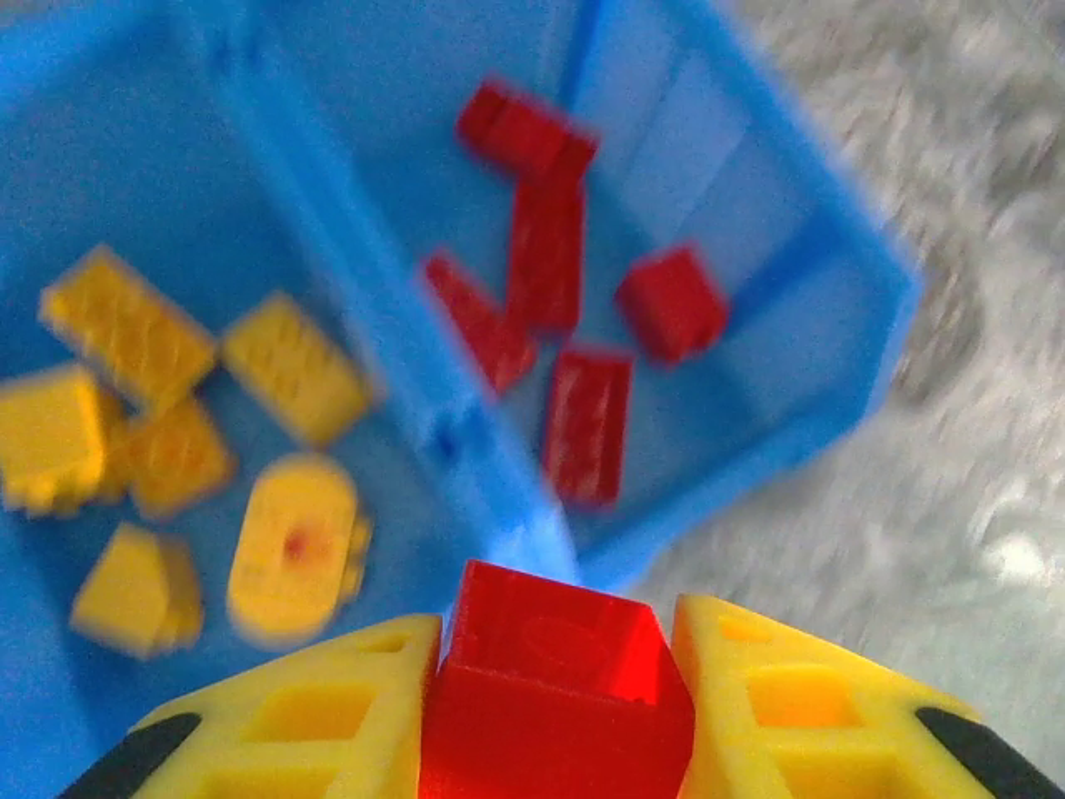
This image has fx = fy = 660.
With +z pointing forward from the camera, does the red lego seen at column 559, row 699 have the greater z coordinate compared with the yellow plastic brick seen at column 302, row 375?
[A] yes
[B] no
B
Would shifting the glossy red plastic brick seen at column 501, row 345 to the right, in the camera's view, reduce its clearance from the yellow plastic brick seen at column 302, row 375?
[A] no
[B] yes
A
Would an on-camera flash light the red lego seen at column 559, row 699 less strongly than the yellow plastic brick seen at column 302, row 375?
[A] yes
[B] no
B
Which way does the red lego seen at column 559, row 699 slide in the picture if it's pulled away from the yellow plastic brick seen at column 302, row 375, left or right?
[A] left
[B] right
B
